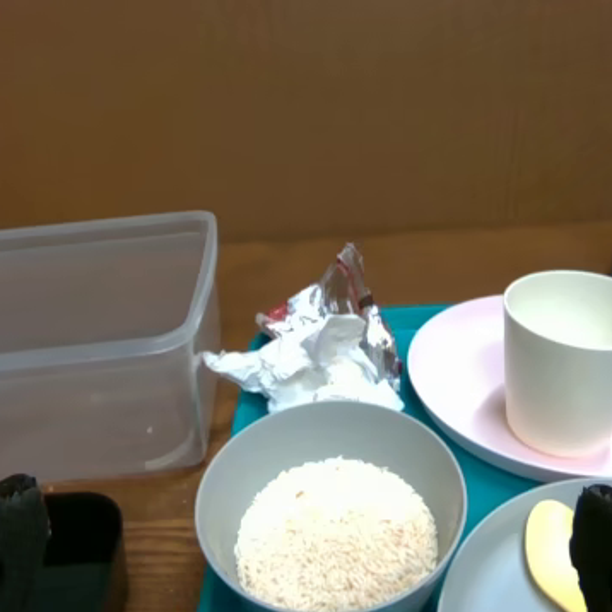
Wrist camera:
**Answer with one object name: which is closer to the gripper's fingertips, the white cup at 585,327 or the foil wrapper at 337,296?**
The white cup

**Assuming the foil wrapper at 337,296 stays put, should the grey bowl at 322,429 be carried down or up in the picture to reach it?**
Up

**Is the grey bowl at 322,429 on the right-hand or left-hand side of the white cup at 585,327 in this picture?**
Left

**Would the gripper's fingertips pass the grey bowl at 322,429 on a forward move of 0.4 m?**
Yes

